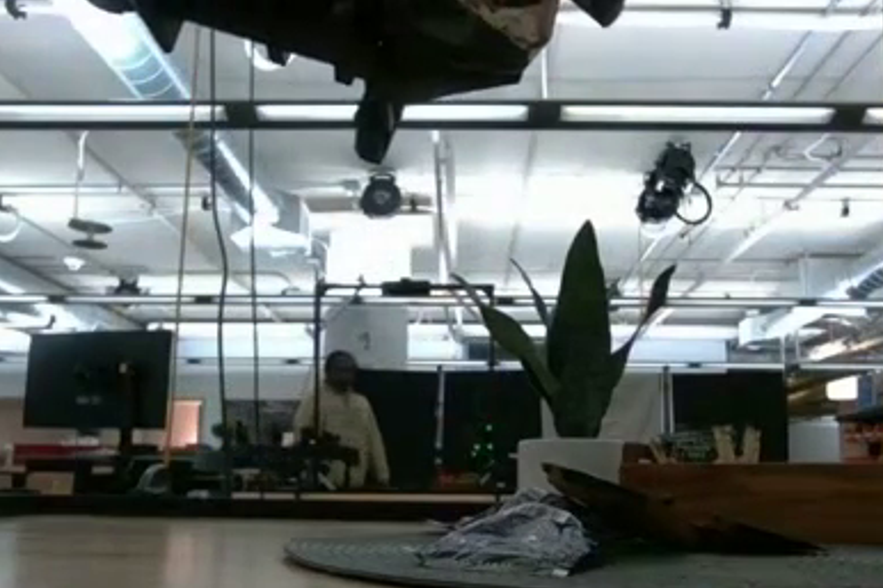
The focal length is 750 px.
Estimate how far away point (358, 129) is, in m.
0.470
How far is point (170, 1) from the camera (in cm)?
41.9
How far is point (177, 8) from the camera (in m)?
0.422
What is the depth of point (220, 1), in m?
0.410
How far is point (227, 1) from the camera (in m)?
0.409
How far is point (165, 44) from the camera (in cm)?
43.2
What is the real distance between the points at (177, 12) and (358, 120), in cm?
11.6
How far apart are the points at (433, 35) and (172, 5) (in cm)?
15.3
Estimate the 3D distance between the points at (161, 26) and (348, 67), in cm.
10.6
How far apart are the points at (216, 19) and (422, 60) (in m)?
0.118
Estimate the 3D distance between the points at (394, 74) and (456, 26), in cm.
4.8
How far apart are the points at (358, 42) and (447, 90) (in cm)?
6.1
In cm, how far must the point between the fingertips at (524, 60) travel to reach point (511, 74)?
1.1
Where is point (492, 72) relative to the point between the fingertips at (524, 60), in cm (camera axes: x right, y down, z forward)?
-1.8, 0.6, 0.1
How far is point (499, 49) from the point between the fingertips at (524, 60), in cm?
2.1
